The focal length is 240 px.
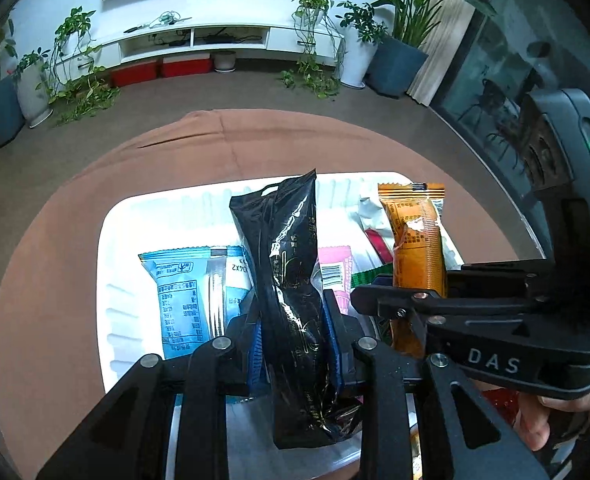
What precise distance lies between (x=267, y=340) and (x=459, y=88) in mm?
3142

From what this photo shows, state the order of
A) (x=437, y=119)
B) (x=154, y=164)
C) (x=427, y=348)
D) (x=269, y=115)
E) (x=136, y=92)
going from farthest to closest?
(x=437, y=119)
(x=136, y=92)
(x=269, y=115)
(x=154, y=164)
(x=427, y=348)

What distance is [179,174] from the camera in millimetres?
232

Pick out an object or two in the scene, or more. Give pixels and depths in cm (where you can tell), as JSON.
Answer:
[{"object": "brown cloth", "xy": [58, 228]}, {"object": "orange packet", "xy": [416, 251], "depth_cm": 13.0}, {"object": "black snack packet", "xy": [289, 267], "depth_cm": 11.9}, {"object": "white tray", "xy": [121, 259], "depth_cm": 13.5}, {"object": "blue packet", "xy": [183, 294]}]

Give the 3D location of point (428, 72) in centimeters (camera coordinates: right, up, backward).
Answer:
(138.9, 172.7, -175.8)

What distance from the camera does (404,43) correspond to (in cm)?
136.2

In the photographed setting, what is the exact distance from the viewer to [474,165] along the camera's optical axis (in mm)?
1699

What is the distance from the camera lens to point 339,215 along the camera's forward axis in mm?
215

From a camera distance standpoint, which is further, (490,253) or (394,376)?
(490,253)

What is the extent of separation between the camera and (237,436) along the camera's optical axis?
0.389 feet

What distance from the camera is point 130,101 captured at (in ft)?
3.700

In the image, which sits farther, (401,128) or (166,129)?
(401,128)

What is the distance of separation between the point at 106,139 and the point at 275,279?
4.600 ft

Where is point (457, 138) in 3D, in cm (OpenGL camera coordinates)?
(168.6, 104.9, -192.4)

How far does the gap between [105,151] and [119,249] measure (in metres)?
1.208

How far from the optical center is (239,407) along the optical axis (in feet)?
0.426

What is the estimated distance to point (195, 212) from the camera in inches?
6.78

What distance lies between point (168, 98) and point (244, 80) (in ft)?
1.882
